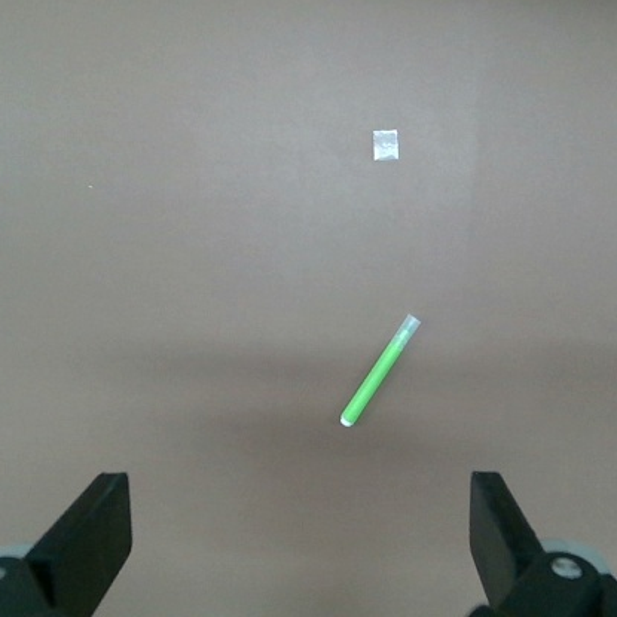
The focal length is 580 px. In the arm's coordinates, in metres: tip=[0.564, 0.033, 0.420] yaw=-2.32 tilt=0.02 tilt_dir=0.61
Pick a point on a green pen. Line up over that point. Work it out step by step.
Green pen: pixel (411, 323)
Where the gripper would land: (335, 292)
Offset right in the picture ≈ 0.077 m
Offset up in the picture ≈ -0.033 m
Picture right, in the arm's axes = (cos(yaw), sin(yaw)) = (cos(-2.32), sin(-2.32)) = (-0.681, -0.732)
Picture up, in the arm's axes = (-sin(yaw), cos(yaw)) = (0.732, -0.681)
Move = offset right × picture right + offset up × picture up = 0.077 × (-0.681, -0.732) + (-0.033) × (0.732, -0.681) = (-0.077, -0.034) m
New position = tip + move = (0.564, 0.033) + (-0.077, -0.034) = (0.487, -0.001) m
Length of the move = √((-0.077)² + (-0.034)²) = 0.084 m
Lined up before the move (within 0.02 m)? 0.084 ≥ 0.02, so no
